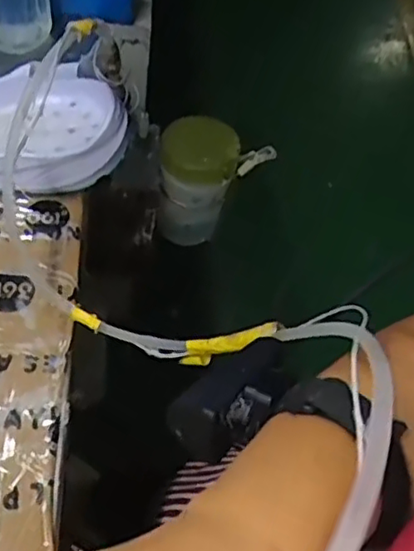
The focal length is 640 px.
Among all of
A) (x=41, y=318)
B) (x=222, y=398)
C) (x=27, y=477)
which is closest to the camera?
(x=222, y=398)

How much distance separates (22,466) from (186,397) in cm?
13.6

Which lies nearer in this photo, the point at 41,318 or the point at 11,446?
the point at 11,446

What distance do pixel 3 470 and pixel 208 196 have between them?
344mm

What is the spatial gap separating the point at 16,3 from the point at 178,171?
0.667 feet

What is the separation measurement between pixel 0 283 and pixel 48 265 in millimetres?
37

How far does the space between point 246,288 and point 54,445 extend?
4.410 ft

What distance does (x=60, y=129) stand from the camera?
19.56 inches

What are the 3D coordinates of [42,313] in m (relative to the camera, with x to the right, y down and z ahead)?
(-0.115, 0.026, 0.442)

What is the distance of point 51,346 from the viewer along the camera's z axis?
16.90 inches

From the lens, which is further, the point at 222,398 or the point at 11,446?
the point at 11,446

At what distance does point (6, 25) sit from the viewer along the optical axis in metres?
0.558

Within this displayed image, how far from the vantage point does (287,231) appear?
1.721 m

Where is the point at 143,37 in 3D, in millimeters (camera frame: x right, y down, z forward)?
(-66, -247, 661)

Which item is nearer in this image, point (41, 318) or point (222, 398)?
point (222, 398)

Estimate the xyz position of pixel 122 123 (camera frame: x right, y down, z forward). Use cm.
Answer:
(-6.4, -11.5, 47.9)

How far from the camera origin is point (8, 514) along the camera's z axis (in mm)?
370

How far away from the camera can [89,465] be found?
1151 mm

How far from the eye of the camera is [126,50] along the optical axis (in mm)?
663

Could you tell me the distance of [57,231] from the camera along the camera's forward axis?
1.583 ft

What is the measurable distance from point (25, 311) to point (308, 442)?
25.1cm

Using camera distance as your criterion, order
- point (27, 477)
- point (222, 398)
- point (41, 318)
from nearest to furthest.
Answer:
point (222, 398), point (27, 477), point (41, 318)

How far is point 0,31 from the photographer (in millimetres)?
565
